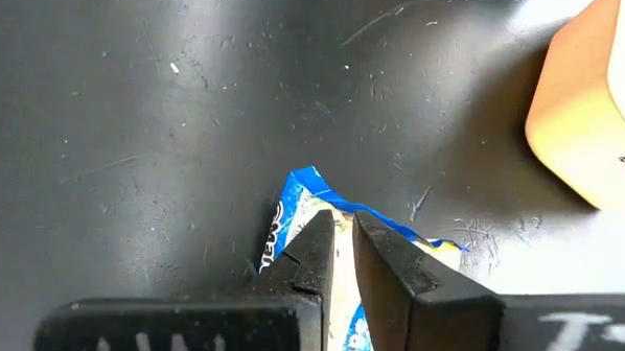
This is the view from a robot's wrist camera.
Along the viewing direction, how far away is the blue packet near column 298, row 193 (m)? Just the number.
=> 0.171
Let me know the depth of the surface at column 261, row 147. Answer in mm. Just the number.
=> 207
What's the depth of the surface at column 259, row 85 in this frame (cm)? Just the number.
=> 21.9
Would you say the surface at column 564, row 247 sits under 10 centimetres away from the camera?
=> no
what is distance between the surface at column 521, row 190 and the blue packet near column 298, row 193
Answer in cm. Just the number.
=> 20.5
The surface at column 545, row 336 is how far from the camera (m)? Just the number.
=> 0.037
